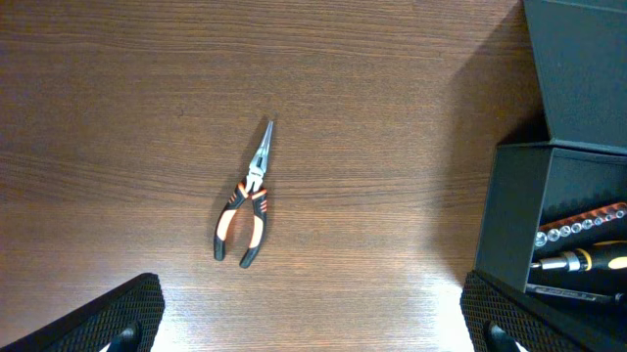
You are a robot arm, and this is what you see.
* **the lid side relative to gripper (left/right):** right
* **the yellow-and-black screwdriver lateral side:** right
* **the lid up/down from approach axis (gripper frame):** 6.6cm up
* **fingertip plane to the yellow-and-black screwdriver:** 20.6cm
